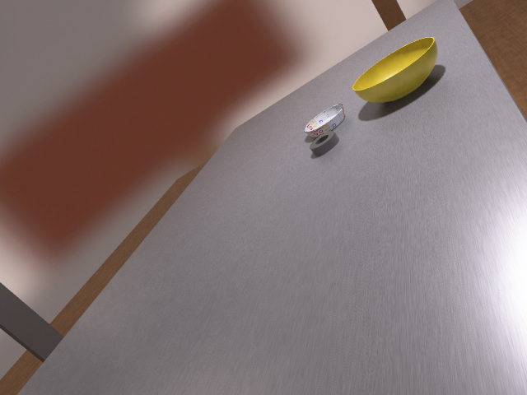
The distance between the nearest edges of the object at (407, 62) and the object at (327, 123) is 5.8 cm.
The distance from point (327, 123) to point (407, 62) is 21.7 cm.
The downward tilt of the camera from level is 19°.
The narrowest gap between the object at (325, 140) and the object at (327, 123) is 4.6 cm.
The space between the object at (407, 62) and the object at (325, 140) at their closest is 8.7 cm.
